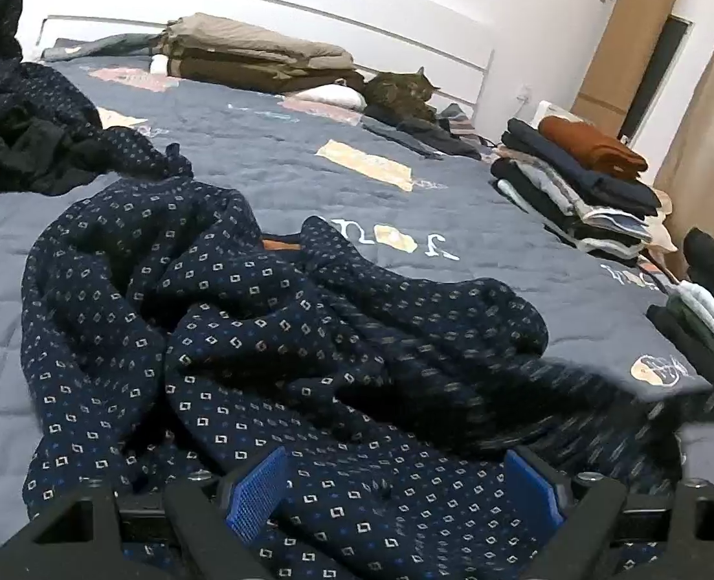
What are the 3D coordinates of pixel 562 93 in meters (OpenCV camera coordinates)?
(0.954, -0.962, 2.039)

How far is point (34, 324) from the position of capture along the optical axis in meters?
0.20

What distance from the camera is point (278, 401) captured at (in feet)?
0.81

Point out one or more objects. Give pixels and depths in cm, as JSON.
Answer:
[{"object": "crumpled navy patterned garment", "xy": [278, 354], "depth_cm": 24.3}]

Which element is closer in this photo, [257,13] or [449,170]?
[449,170]

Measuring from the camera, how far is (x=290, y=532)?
0.18 metres

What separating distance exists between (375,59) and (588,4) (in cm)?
114.8

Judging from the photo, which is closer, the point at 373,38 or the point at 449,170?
the point at 449,170

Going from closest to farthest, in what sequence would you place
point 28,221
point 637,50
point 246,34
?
point 28,221, point 246,34, point 637,50

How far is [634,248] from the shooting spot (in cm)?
93.9

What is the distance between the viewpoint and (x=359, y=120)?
4.439 ft

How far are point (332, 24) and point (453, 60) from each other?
1.725 ft

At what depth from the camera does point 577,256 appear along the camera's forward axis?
0.82m

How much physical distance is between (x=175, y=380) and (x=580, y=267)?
722 mm

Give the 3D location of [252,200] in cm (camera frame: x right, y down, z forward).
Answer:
(-12.4, -10.7, 56.4)

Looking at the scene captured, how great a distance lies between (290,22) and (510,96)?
1018mm

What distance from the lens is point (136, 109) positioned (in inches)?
33.40

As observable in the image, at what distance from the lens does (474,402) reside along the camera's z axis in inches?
10.28
